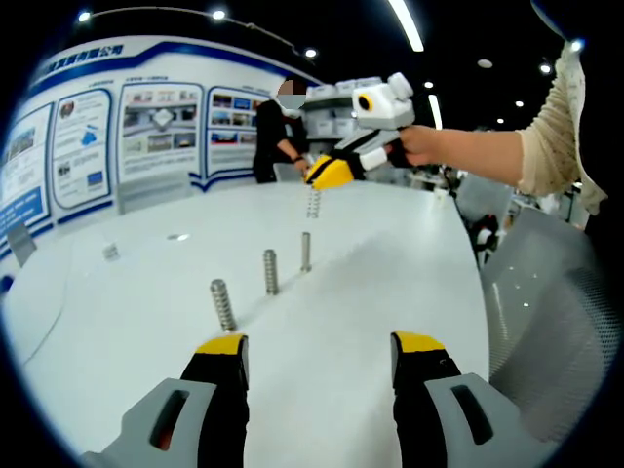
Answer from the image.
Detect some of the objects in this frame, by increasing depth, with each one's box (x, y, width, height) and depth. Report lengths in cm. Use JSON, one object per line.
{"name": "metal spring", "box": [211, 279, 26, 53], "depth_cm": 16.4}
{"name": "small clear plastic object", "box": [387, 72, 26, 28], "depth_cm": 19.1}
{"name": "metal spring", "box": [263, 250, 16, 45], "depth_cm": 22.8}
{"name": "metal spring", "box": [301, 232, 10, 40], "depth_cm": 28.5}
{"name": "gray mesh chair", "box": [116, 172, 76, 42], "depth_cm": 73.0}
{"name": "gray mesh chair", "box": [273, 163, 29, 19], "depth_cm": 147.7}
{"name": "white information board", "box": [207, 87, 62, 89], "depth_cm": 196.4}
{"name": "white storage box", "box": [356, 77, 27, 11], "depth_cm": 196.8}
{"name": "white storage box", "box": [335, 80, 22, 17], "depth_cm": 213.7}
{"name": "white storage box", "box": [311, 84, 25, 15], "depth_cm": 224.8}
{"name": "white storage box", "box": [334, 118, 23, 19], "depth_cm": 237.3}
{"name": "white storage box", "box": [310, 119, 24, 17], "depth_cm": 256.3}

